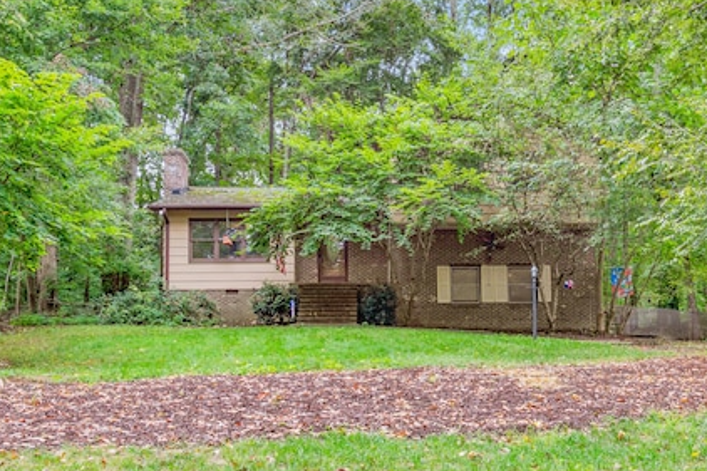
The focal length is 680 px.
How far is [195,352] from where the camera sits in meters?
11.4

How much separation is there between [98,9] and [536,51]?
32.2 ft

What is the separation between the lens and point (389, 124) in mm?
15881

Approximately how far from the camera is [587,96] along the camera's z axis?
1233 cm

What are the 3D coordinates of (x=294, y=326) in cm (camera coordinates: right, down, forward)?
(-140, 217, 1666)

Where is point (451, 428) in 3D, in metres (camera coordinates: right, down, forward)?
(0.81, 1.58, 5.58)

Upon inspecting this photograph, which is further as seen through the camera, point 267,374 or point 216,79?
point 216,79

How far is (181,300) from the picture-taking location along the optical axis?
1819cm

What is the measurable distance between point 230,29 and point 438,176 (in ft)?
40.5

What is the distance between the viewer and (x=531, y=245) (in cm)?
1753

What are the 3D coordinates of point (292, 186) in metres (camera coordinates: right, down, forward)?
(-1.33, -1.08, 15.19)

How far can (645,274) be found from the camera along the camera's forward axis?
18143 millimetres

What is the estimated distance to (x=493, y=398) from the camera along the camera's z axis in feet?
22.1

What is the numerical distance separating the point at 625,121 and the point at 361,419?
9881 millimetres

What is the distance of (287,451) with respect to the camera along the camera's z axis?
486cm

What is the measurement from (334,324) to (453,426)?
38.9 feet

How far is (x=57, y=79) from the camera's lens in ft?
32.4

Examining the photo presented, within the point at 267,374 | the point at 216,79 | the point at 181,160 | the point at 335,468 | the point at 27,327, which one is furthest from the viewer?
the point at 216,79

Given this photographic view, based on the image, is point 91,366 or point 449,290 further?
point 449,290

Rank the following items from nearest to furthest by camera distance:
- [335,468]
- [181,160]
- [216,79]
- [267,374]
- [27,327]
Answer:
[335,468], [267,374], [27,327], [181,160], [216,79]

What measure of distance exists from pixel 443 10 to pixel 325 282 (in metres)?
14.6

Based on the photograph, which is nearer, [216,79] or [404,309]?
[404,309]

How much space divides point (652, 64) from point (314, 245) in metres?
7.80
